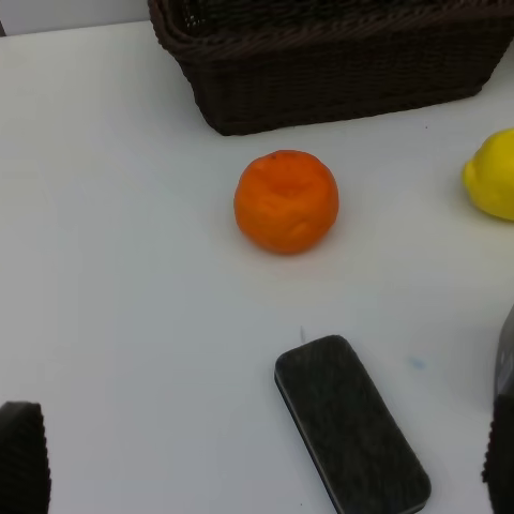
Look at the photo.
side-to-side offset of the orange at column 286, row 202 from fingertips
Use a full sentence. In the left-right direction, the orange at column 286, row 202 is displaced from the claw by 26 mm to the right.
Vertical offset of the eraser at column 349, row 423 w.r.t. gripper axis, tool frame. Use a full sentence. To bring the jaws onto the eraser at column 349, row 423 vertically in the wrist view, the gripper should travel 172 mm down.
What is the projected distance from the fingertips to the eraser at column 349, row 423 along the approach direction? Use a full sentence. For the fingertips to be even with the eraser at column 349, row 423, the arm must advance 226 mm.
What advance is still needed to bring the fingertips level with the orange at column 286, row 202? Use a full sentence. The orange at column 286, row 202 lies ahead of the gripper tips, along the gripper axis, by 332 mm.
